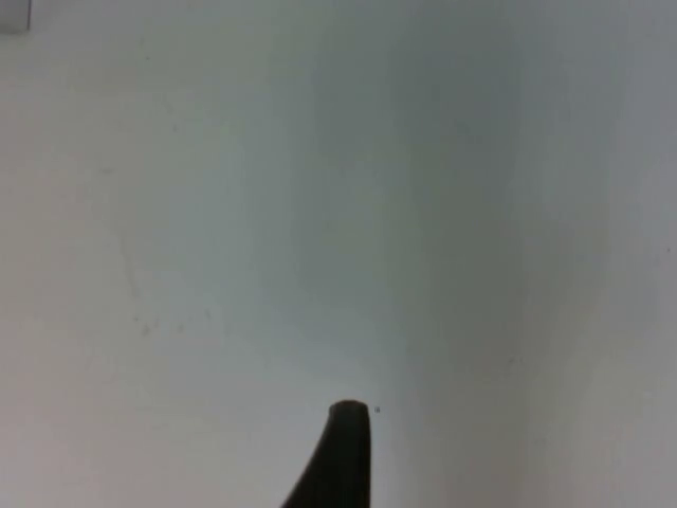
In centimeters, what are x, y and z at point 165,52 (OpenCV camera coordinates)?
(-8.1, -10.4, 30.8)

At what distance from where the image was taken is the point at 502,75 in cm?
29.7

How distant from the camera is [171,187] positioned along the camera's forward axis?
0.304 meters

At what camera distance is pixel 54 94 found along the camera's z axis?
31.0cm

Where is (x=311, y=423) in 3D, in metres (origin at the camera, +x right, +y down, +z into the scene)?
(-0.012, 0.069, 0.294)

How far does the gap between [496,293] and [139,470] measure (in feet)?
0.597

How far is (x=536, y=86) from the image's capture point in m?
0.296

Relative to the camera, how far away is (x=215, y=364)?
11.74 inches

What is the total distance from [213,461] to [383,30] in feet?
0.702

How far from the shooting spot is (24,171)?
0.309 metres

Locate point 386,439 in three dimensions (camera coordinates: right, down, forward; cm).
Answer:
(2.2, 7.5, 29.1)

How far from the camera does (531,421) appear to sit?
28.7 cm

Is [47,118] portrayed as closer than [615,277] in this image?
No

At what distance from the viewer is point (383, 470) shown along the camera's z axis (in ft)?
0.953

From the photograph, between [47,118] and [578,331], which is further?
[47,118]

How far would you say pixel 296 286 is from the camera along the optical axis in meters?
0.298

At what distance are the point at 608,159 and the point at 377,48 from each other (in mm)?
117

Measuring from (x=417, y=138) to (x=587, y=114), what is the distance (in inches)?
3.02

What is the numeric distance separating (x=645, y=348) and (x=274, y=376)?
165mm

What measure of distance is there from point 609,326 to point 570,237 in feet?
0.140
